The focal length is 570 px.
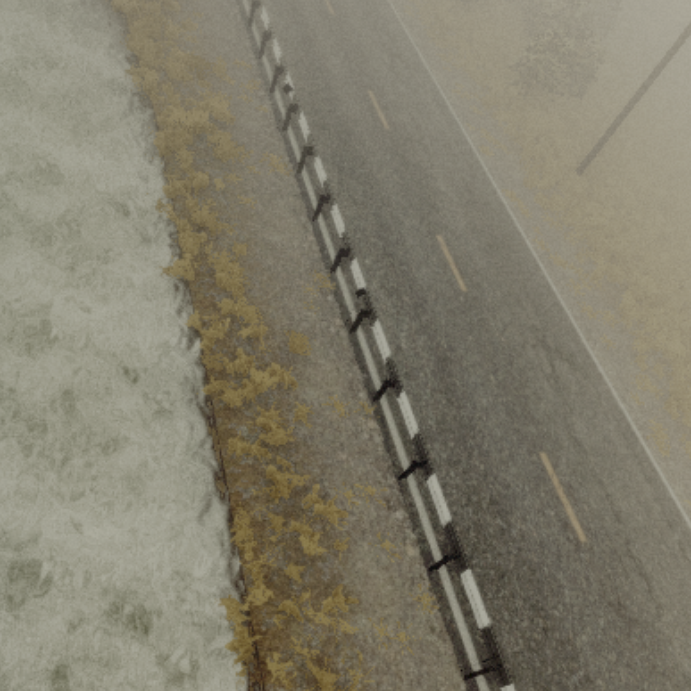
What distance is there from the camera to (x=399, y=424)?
41.5 ft

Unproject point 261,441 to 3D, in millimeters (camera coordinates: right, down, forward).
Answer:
(-1707, 2017, 11401)

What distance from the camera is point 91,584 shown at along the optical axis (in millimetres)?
9113

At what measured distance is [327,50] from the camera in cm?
2281

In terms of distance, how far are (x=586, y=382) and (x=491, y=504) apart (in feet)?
18.4

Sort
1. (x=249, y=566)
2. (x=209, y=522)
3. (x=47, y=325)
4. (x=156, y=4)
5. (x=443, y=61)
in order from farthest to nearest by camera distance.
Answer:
(x=443, y=61)
(x=156, y=4)
(x=47, y=325)
(x=209, y=522)
(x=249, y=566)

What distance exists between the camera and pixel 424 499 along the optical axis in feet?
38.0

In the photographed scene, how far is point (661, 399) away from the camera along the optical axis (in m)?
16.8

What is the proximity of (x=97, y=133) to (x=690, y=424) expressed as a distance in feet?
60.4

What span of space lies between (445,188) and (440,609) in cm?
1370

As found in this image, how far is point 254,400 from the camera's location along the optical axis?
1192 centimetres

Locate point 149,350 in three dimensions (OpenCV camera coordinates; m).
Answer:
(-4.28, 0.20, 12.52)

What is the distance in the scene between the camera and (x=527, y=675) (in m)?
9.73

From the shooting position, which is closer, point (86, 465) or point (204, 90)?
point (86, 465)

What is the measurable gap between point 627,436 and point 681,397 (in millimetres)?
3129

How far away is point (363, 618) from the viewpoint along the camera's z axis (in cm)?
966

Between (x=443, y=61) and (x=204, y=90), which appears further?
(x=443, y=61)

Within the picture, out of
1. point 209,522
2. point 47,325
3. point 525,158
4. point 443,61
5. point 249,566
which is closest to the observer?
point 249,566

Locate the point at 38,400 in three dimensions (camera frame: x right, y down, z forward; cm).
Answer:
(-598, 114, 1100)

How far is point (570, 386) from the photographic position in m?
15.3

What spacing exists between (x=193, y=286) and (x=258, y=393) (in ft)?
10.9

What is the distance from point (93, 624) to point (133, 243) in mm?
9011
